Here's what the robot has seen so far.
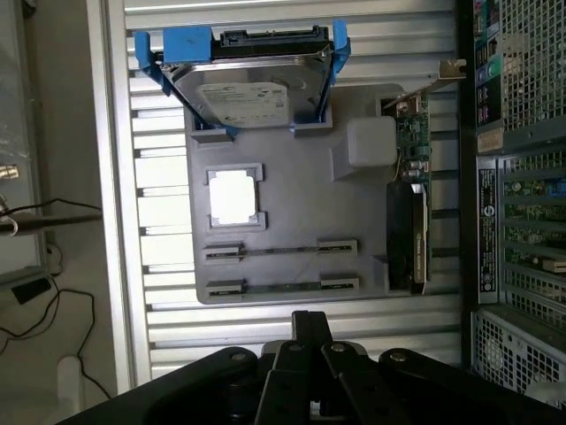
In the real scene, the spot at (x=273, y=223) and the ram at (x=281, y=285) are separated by 62 millimeters, point to point.
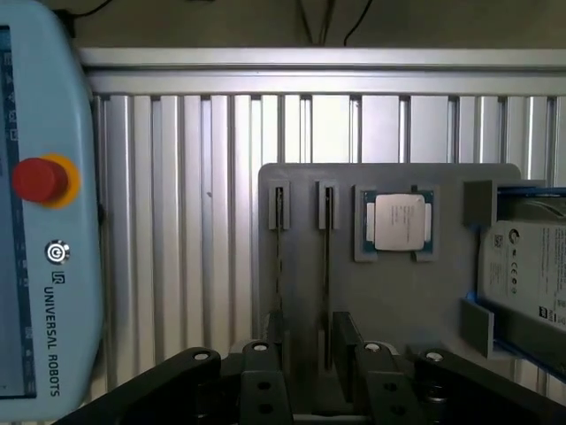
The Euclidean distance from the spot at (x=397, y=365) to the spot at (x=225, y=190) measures 205 millimeters.
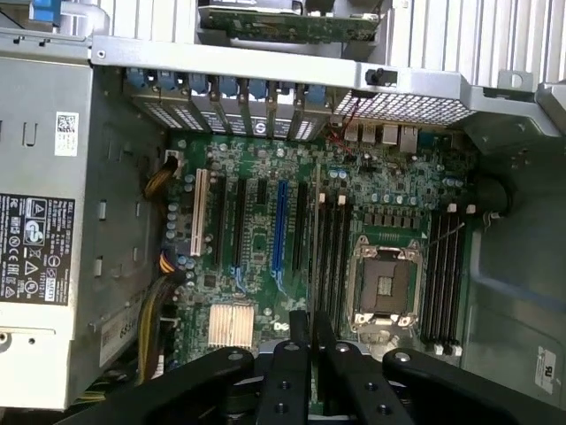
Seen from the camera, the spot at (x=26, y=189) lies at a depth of 204 millimeters.
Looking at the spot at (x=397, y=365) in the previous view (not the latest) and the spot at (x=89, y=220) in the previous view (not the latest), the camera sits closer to the spot at (x=397, y=365) in the previous view (not the latest).
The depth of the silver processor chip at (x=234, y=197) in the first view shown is 332 millimeters.
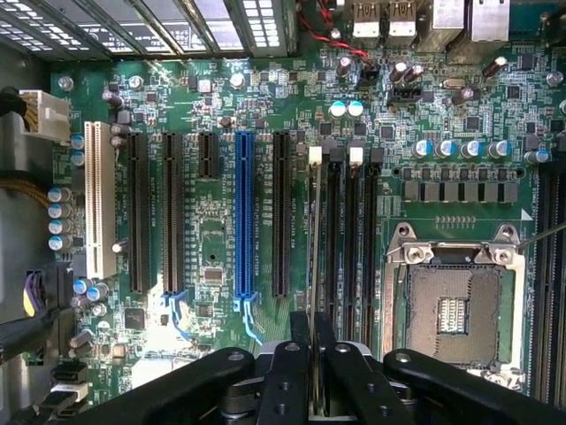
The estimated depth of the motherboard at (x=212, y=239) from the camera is 200 millimeters.
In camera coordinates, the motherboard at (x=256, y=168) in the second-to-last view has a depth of 358 millimeters.
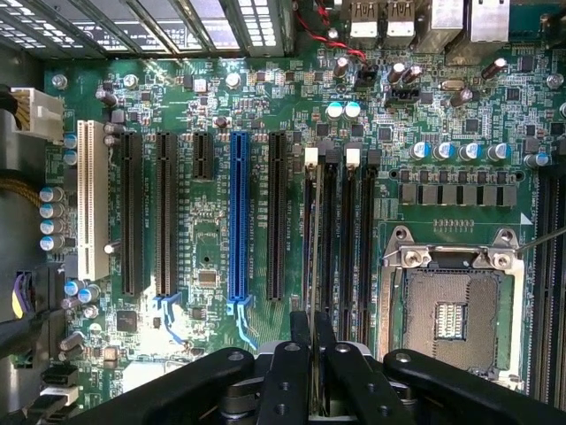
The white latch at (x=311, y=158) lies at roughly 173 millimeters from the camera.
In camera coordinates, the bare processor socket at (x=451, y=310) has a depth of 188 millimeters.
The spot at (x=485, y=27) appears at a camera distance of 154 millimeters.
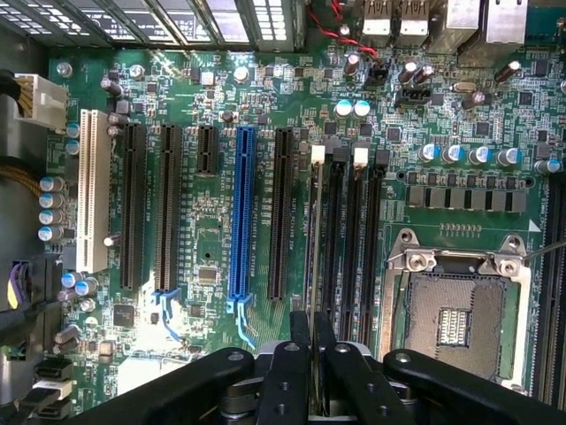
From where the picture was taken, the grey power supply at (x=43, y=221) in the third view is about 205 millimeters away.
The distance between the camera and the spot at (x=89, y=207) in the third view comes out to 215 millimeters.
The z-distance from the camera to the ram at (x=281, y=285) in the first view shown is 348 millimeters.
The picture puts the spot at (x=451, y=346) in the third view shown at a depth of 356 millimeters.
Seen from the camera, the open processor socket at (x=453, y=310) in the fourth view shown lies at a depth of 192 millimeters.
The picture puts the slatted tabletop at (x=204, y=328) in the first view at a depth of 359 millimeters.
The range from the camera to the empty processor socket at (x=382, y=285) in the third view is 366 millimeters.
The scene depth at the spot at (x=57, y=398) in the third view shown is 212 millimeters.
